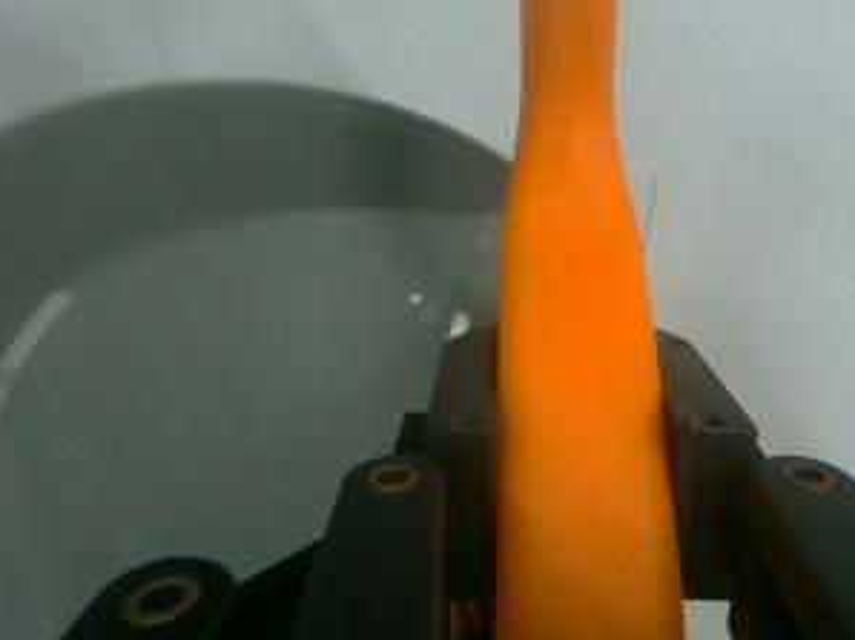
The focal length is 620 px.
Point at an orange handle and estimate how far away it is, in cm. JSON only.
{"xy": [589, 629], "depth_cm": 7.0}
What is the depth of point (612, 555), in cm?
7.4
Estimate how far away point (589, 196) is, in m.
0.105
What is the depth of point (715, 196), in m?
0.184
